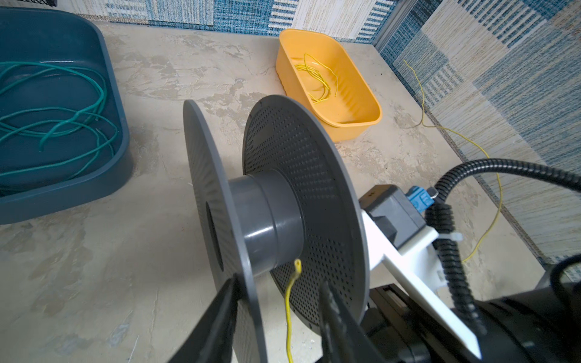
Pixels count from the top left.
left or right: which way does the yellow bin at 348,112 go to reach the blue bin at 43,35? Left.
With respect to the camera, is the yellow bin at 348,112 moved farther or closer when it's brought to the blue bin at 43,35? Closer.
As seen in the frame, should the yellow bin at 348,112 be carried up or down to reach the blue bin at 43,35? Up.
